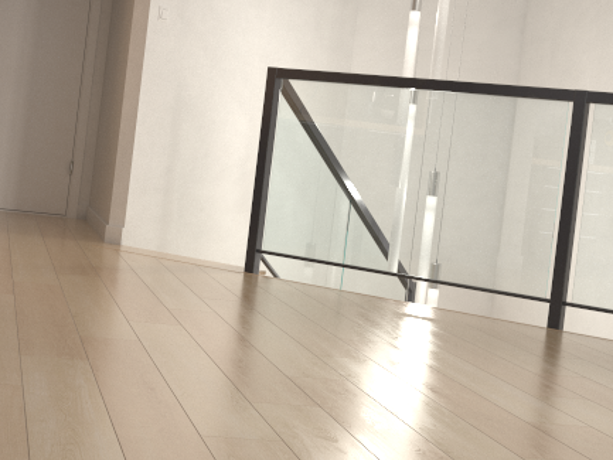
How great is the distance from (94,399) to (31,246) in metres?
3.34

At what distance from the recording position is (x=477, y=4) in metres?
8.78

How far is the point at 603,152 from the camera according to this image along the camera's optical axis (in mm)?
5220

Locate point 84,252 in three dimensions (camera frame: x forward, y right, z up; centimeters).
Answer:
(611, -109, -11)

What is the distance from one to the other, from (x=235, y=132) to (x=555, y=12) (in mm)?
2431

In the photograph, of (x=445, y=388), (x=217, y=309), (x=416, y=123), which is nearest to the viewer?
(x=445, y=388)

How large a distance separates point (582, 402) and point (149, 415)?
1410 millimetres

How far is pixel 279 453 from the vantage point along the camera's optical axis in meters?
2.58

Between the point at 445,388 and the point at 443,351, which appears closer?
the point at 445,388

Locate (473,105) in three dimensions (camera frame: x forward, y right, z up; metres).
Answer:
(5.51, 0.73, 0.55)

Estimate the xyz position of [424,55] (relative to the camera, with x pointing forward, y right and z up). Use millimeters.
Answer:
(8714, 816, 1212)

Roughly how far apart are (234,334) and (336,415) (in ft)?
3.63

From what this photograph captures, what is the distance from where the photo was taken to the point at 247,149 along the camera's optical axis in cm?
764

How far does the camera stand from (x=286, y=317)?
4.64 meters

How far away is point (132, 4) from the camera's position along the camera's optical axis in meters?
6.81

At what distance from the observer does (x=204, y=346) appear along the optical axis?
379 centimetres

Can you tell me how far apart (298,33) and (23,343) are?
4.82 meters

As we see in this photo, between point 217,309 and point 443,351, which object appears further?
point 217,309

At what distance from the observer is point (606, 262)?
5215 mm

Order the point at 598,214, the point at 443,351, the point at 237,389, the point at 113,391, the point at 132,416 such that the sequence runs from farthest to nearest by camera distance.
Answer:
1. the point at 598,214
2. the point at 443,351
3. the point at 237,389
4. the point at 113,391
5. the point at 132,416

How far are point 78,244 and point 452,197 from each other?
206cm

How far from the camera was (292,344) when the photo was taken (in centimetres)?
402

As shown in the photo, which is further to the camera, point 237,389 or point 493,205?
point 493,205
